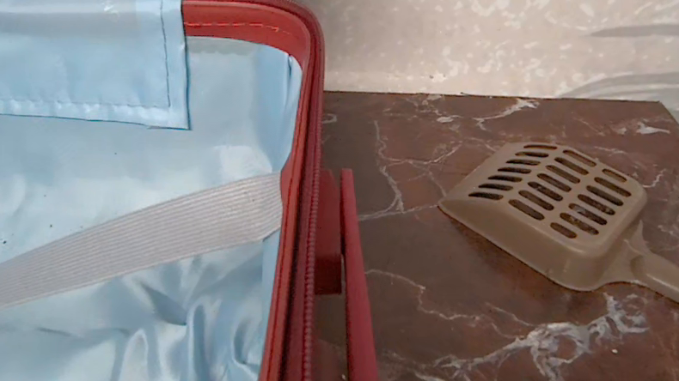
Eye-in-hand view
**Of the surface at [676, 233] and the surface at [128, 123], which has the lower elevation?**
the surface at [676, 233]

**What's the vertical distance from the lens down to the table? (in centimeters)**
23.5 cm

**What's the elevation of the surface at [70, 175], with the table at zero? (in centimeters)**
2.7 cm

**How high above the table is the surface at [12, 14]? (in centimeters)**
11.7 cm

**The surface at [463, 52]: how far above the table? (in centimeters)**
2.2 cm

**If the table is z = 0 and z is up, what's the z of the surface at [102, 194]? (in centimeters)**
2.1 cm

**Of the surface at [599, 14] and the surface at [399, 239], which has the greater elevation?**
the surface at [599, 14]

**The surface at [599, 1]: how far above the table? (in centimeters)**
6.9 cm

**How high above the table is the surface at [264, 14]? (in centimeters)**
12.5 cm

